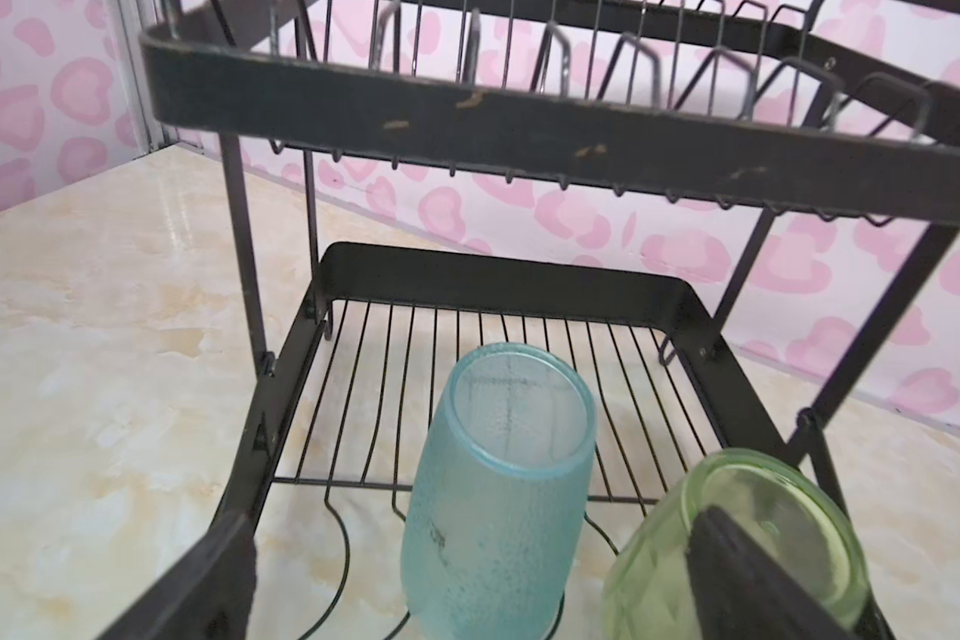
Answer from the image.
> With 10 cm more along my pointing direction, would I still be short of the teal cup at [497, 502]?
No.
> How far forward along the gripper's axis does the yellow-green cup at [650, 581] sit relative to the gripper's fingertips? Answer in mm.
67 mm ahead.
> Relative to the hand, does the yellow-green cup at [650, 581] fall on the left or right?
Right, that's it.
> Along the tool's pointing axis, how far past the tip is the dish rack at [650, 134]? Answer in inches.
Roughly 2.2 in.
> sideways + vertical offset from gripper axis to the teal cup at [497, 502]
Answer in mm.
The gripper should go 10 mm right and 63 mm down.
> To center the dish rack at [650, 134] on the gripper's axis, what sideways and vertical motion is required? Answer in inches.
Move 1.7 in right and 2.3 in up.
